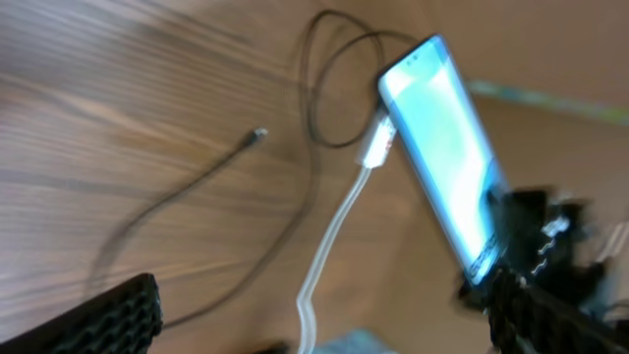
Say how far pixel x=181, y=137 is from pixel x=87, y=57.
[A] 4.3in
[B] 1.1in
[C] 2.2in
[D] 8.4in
[A] 4.3in

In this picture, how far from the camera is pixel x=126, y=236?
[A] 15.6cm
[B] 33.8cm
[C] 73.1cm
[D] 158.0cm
[B] 33.8cm

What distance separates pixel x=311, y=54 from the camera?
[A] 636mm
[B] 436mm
[B] 436mm

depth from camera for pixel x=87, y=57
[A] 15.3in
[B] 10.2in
[B] 10.2in

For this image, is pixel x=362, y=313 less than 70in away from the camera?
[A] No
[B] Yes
[B] Yes

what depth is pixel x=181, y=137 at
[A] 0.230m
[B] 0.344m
[B] 0.344m

